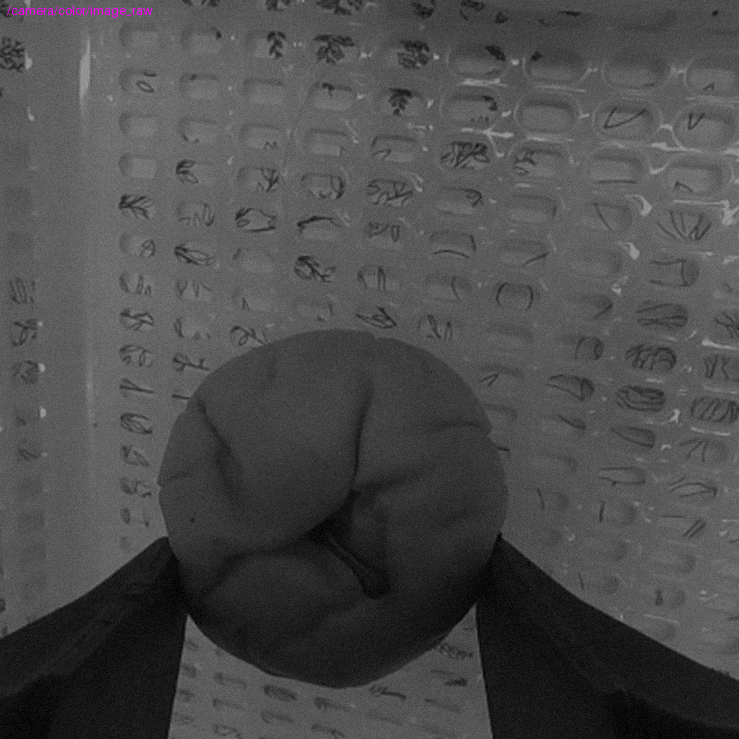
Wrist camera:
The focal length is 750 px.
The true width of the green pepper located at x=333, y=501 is 6 cm.
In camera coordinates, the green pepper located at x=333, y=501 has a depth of 12 cm.
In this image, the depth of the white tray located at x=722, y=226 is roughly 15 cm.
